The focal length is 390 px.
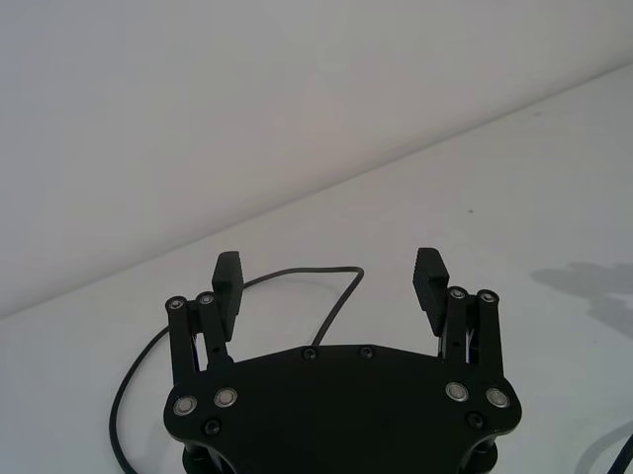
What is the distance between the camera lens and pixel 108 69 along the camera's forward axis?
0.379m

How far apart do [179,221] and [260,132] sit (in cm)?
15.7

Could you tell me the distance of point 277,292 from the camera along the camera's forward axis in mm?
424

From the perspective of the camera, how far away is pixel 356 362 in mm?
115

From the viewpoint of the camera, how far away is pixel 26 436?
1.114 feet

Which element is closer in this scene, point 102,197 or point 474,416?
point 474,416

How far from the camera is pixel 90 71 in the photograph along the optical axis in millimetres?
373

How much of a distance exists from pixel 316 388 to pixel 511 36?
65.4 centimetres

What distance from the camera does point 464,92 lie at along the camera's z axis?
58.8 cm

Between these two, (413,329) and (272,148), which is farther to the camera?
(272,148)

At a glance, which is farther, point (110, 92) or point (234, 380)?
point (110, 92)

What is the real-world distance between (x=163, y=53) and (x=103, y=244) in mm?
238

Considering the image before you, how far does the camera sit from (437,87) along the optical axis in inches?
22.13

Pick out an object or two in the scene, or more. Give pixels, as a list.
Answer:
- cable [341, 297]

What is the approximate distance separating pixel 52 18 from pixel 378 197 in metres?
0.387

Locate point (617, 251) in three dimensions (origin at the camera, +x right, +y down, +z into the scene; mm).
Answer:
(258, 11, 328)

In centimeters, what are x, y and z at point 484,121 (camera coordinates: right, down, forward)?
(27.5, -19.1, 63.2)

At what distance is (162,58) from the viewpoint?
39.3cm
